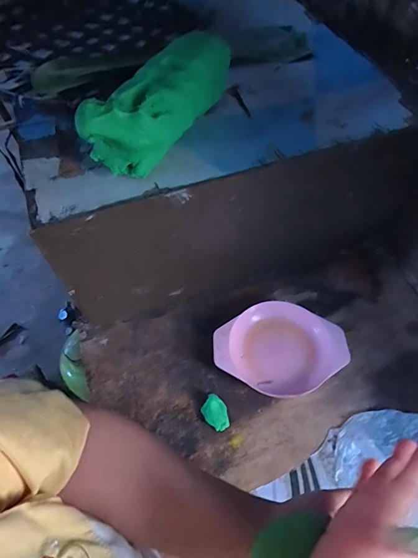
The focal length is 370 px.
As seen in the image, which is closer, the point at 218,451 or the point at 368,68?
the point at 218,451

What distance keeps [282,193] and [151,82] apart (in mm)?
209

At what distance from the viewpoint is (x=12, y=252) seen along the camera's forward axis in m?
1.62

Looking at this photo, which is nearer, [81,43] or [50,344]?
[81,43]

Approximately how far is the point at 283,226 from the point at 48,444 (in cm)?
41.8

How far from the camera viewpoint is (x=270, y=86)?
1.752 ft

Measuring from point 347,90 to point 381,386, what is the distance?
41.8 centimetres

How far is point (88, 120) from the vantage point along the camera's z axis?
13.91 inches

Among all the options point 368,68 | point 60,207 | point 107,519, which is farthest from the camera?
point 368,68

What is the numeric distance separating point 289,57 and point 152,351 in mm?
500

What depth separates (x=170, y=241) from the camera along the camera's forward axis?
0.47 metres

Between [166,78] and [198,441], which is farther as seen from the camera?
[198,441]

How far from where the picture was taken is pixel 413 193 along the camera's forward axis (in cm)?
55.0

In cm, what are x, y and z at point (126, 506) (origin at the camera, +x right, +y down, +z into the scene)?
(-6.1, 16.8, 27.0)

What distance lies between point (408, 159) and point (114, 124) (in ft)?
1.32

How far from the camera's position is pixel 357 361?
54.2 cm

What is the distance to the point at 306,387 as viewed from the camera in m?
0.50

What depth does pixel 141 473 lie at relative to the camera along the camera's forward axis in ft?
0.92

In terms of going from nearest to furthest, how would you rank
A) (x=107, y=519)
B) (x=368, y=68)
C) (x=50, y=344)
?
(x=107, y=519) → (x=368, y=68) → (x=50, y=344)

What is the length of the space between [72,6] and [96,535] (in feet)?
2.69

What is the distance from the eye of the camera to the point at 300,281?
617 millimetres

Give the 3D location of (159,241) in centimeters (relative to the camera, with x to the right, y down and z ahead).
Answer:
(-6.3, -4.7, 46.5)

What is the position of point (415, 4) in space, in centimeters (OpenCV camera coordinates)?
(36.9, -48.9, 65.2)
